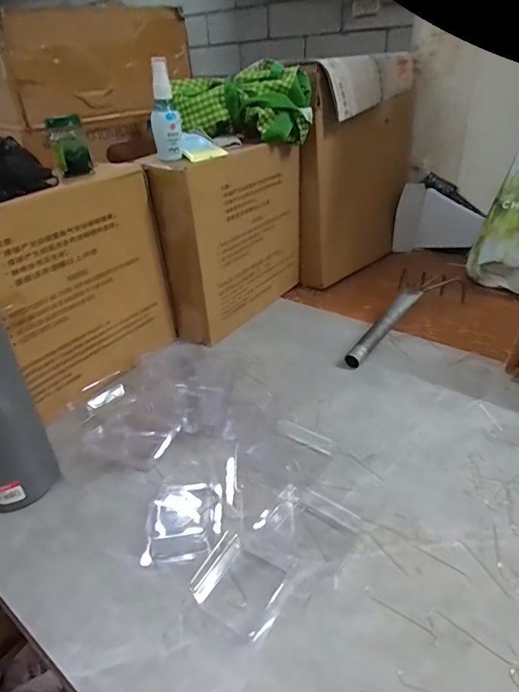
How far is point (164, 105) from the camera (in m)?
0.598
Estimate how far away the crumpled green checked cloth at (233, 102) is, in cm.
71.5
